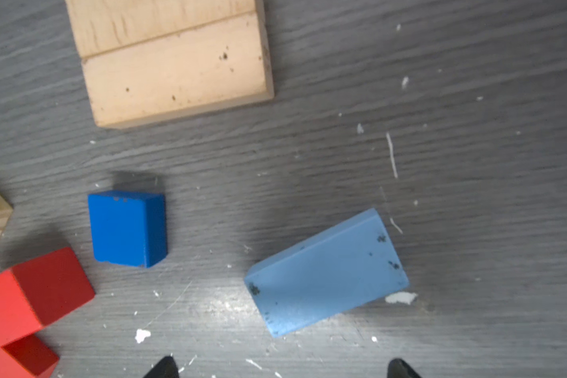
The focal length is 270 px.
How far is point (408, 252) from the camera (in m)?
0.11
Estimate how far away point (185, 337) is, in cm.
14.5
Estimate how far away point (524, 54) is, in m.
0.09
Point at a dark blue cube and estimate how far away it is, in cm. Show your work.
Position in the image: (128, 228)
Edges: (91, 230), (165, 227)
Size in pixels = sqrt((165 - 91)**2 + (230 - 227)**2) = 74 px
Actual size ~ 3.2 cm
Distance from the camera = focal length * actual size / size in pixels = 270 * 3.2 / 74 = 11.7 cm
